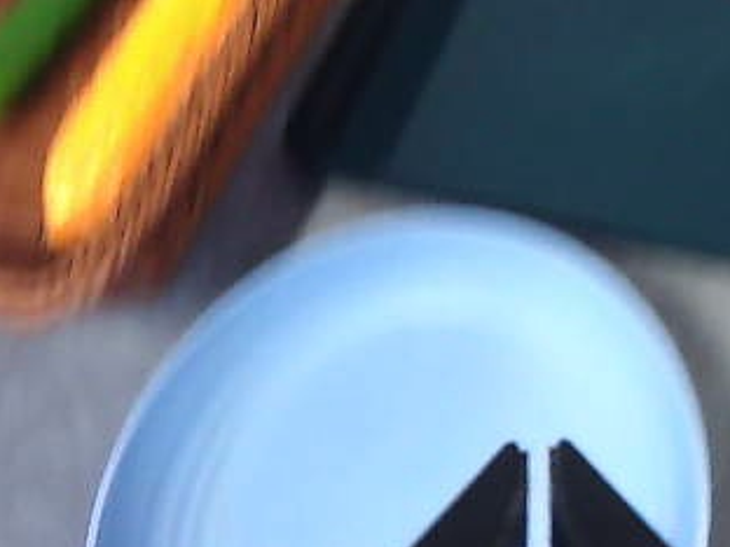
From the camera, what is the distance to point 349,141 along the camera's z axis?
42.4 cm

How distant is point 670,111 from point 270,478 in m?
0.19

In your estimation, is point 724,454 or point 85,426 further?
point 85,426

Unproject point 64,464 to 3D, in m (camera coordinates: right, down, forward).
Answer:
(-0.109, 0.070, 0.417)

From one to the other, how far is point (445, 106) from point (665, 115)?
0.295ft

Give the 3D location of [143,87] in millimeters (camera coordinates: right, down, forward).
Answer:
(-85, -73, 429)

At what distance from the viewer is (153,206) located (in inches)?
14.91

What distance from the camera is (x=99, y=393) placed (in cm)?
42.6

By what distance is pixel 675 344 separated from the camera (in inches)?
12.99

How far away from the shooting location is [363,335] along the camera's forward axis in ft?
1.25

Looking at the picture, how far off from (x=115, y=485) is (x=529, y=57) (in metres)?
0.21

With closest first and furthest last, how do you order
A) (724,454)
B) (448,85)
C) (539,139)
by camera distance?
(724,454) → (539,139) → (448,85)

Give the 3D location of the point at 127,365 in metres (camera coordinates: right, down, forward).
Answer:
(-0.089, 0.035, 0.427)

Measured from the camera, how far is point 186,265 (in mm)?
438

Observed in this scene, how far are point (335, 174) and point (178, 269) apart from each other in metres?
0.07

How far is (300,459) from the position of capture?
0.37 metres

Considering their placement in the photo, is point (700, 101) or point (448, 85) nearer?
point (700, 101)

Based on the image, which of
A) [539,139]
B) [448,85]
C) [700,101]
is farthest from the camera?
[448,85]

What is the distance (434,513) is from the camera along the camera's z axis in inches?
13.44

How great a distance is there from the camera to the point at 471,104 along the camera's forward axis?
406 mm

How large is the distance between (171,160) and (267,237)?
5.9cm

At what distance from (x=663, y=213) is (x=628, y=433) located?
7.7cm

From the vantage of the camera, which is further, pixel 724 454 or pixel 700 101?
pixel 700 101
